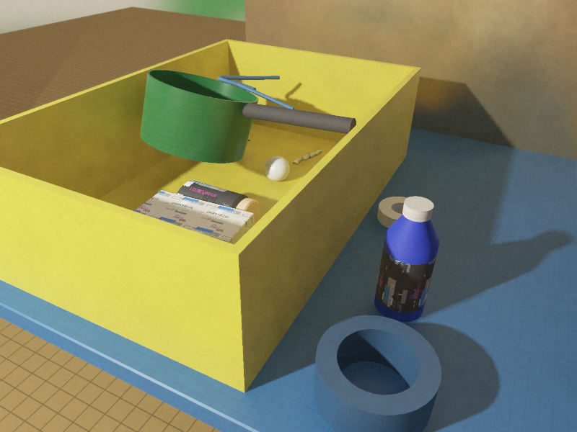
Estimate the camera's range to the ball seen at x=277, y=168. Roughly 0.785 meters.
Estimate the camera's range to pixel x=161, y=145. Roughly 0.683 meters.
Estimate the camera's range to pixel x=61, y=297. Roughly 0.539 meters.
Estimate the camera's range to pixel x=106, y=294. Roughly 0.489 meters.
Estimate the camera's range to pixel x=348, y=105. Roughly 0.905 meters.
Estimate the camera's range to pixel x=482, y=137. Roughly 0.976 meters.
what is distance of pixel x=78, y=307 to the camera Roughly 0.530 meters.
